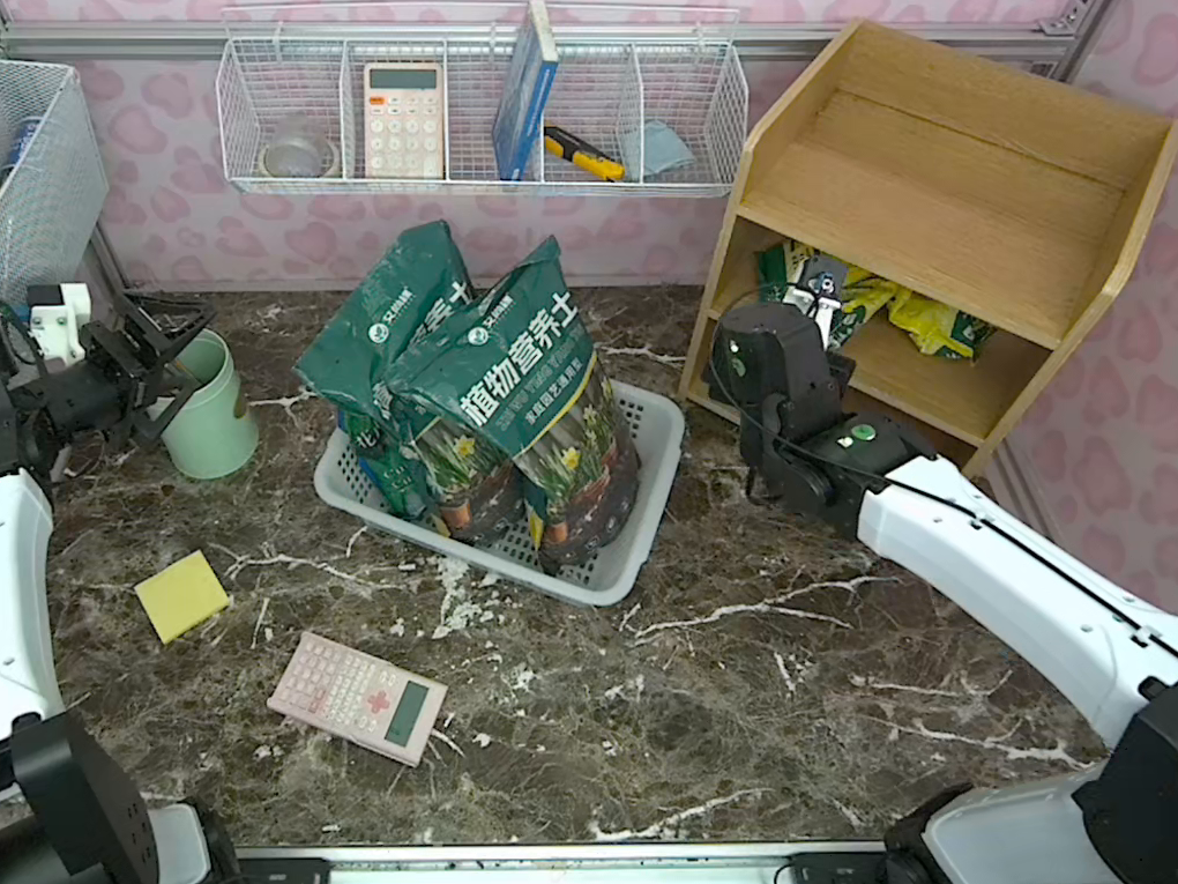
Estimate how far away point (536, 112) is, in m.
0.888
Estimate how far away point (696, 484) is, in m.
1.021
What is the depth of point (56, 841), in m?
0.409
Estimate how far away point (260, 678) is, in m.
0.877
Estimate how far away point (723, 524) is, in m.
0.987
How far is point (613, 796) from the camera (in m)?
0.808
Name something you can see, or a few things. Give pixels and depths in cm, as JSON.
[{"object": "white mesh side basket", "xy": [44, 151], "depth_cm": 89.0}, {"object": "yellow sticky note pad", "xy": [176, 600], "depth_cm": 93.6}, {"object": "white plastic basket", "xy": [655, 420], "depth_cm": 98.3}, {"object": "pink calculator in basket", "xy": [404, 133], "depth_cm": 96.5}, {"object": "yellow utility knife", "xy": [594, 158], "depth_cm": 98.2}, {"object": "blue book", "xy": [526, 82], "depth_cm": 89.0}]
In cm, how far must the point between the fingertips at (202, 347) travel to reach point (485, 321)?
26.3
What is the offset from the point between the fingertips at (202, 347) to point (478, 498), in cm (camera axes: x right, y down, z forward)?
24.3, 15.4, 11.9
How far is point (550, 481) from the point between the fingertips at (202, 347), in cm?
34.6
